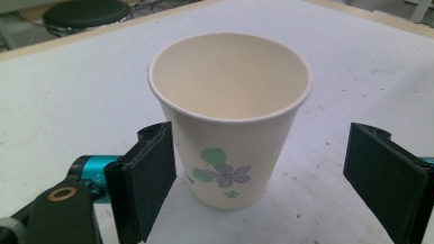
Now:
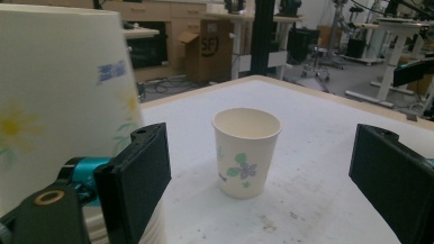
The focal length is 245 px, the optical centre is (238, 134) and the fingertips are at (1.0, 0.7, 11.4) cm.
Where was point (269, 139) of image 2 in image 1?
[278, 119]
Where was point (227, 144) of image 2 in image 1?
[183, 131]
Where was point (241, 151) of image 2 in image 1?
[213, 144]
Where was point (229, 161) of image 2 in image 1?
[193, 158]
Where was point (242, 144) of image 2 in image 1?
[216, 131]
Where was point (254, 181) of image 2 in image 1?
[247, 188]
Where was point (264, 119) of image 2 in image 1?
[274, 59]
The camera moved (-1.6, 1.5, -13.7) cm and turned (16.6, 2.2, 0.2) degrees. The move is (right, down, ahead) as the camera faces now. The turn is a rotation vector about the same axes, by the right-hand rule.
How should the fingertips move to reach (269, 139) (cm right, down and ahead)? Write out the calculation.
Same point in image 1: (278, 119)
Lens distortion: small
Without the rotation = (278, 119) rotated by (-16.6, -2.2, -0.2) degrees = (269, 191)
Parallax in y = 191 - 139 = 52 px
Pixels from centre = 191 - 134 = 57 px
Depth = (focal length * move down - pixels from centre * move ahead) / parallax = (245 * 1.5 - 57 * (-13.7)) / 52 = (367.5 - (-780.9)) / 52 = 1148.4 / 52 = 22.1 cm
Right of the camera = (x - centre x) * depth / focal length = (269 - 238) * 22.1 / 245 = 2.8 cm
Down from the camera = (y - centre y) * depth / focal length = (139 - 134) * 22.1 / 245 = 0.5 cm
Offset = (right, down, depth) - fingertips = (2.8, 0.5, 22.1) - (1.0, 0.7, 11.4) = (1.8, -0.2, 10.7) cm
Between the fingers? no
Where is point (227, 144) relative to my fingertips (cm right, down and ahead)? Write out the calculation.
Same point in image 1: (183, 131)
Lens distortion: small
Without the rotation = (183, 131) rotated by (-16.6, -2.2, -0.2) degrees = (171, 204)
Parallax in y = 204 - 144 = 60 px
Pixels from centre = 204 - 134 = 70 px
Depth = (focal length * move down - pixels from centre * move ahead) / parallax = (245 * 1.5 - 70 * (-13.7)) / 60 = (367.5 - (-959)) / 60 = 1326.5 / 60 = 22.1 cm
Right of the camera = (x - centre x) * depth / focal length = (227 - 238) * 22.1 / 245 = -1.0 cm
Down from the camera = (y - centre y) * depth / focal length = (144 - 134) * 22.1 / 245 = 0.9 cm
Offset = (right, down, depth) - fingertips = (-1.0, 0.9, 22.1) - (1.0, 0.7, 11.4) = (-2.0, 0.2, 10.7) cm
Between the fingers? no
